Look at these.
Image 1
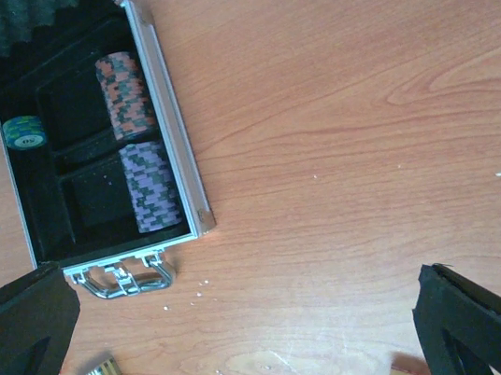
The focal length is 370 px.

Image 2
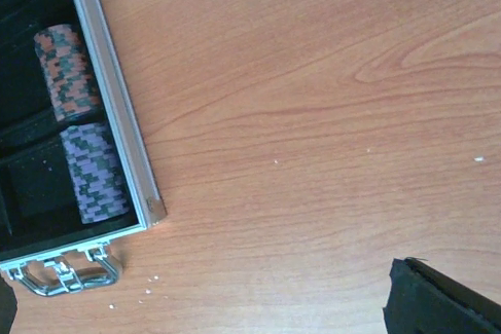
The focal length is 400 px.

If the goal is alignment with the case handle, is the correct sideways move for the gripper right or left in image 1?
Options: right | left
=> left
